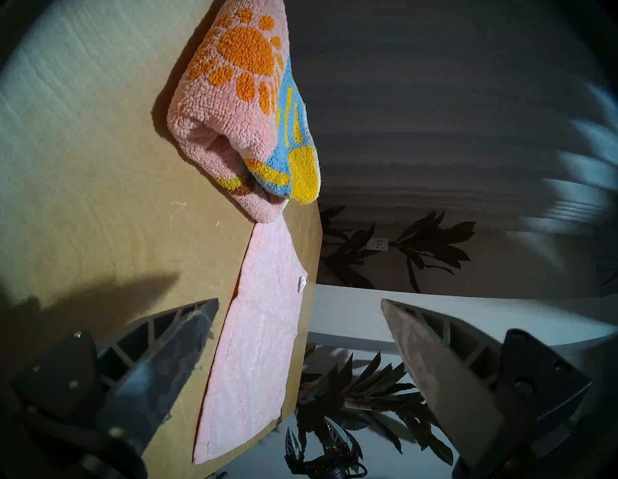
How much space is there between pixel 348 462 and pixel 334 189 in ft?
4.110

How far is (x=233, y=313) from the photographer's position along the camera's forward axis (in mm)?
254

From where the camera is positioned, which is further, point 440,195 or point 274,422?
point 440,195

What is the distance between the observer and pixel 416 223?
1362mm

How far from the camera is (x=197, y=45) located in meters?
0.162

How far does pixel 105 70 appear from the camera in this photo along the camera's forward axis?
0.096 m

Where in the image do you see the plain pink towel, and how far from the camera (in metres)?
[257, 341], 0.321 metres

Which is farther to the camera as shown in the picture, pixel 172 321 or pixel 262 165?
pixel 262 165

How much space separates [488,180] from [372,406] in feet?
4.296

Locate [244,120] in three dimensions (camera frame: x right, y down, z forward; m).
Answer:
(-0.037, -0.072, 0.140)

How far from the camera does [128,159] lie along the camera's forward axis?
0.124m

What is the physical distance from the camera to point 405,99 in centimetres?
88.0

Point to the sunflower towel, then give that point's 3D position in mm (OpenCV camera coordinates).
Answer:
(247, 110), at (-35, -79, 140)

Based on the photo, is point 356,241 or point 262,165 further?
point 356,241

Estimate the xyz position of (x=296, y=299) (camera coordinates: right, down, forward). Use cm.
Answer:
(-1.8, 14.1, 53.6)

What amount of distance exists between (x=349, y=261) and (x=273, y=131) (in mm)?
1323

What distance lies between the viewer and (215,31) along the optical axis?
0.466 feet

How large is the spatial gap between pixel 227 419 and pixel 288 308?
0.774 feet

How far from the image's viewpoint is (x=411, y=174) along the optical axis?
4.001 ft
